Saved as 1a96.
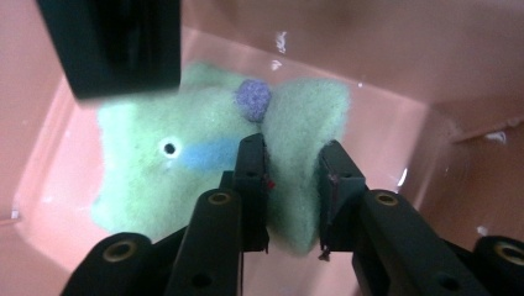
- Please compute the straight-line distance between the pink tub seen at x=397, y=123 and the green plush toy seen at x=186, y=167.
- 0.100 metres
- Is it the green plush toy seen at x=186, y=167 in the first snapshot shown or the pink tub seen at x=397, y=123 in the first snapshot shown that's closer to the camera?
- the green plush toy
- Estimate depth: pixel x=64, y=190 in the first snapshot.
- 0.179 metres
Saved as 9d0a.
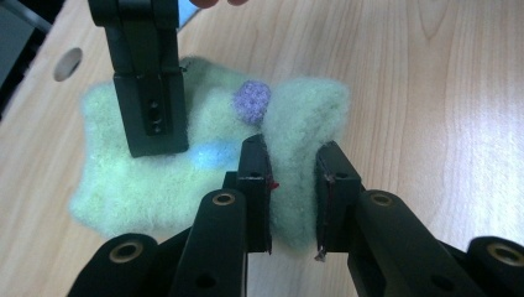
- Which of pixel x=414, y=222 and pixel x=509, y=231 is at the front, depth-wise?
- pixel x=414, y=222
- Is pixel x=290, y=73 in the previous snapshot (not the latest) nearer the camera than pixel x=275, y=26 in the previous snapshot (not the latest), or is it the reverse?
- pixel x=275, y=26 in the previous snapshot (not the latest)
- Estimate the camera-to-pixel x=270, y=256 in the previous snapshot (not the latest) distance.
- 0.140 metres
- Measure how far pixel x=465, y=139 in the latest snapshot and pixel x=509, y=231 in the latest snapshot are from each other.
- 0.049 metres
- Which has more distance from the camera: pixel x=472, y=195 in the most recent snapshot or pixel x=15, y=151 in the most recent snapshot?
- pixel x=15, y=151 in the most recent snapshot
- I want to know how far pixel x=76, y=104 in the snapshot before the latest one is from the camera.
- 0.184 metres
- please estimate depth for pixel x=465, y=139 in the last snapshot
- 0.146 metres
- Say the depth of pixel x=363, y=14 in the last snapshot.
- 0.197 metres
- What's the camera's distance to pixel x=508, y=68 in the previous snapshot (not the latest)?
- 0.081 metres
